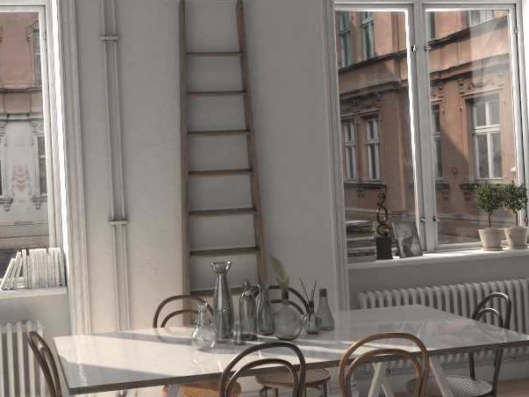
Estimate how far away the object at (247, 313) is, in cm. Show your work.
Opposite edges: (246, 279), (249, 340)
True size ≈ 31.1 cm
Apparent size = √((249 − 246)² + (340 − 279)²) = 61 px
Focal length ≈ 780 px
Depth = focal length × true size / apparent size = 780 × 31.1 / 61 = 397.7 cm
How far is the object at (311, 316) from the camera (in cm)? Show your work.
Opposite edges: (313, 287), (315, 334)
True size ≈ 24.3 cm
Apparent size = √((315 − 313)² + (334 − 287)²) = 47 px
Depth = focal length × true size / apparent size = 780 × 24.3 / 47 = 403.3 cm
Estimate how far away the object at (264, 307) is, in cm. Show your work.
Opposite edges: (263, 284), (265, 335)
True size ≈ 26.7 cm
Apparent size = √((265 − 263)² + (335 − 284)²) = 51 px
Depth = focal length × true size / apparent size = 780 × 26.7 / 51 = 408.4 cm
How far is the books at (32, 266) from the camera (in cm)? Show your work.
Opposite edges: (31, 249), (32, 289)
True size ≈ 26.3 cm
Apparent size = √((32 − 31)² + (289 − 249)²) = 40 px
Depth = focal length × true size / apparent size = 780 × 26.3 / 40 = 512.9 cm
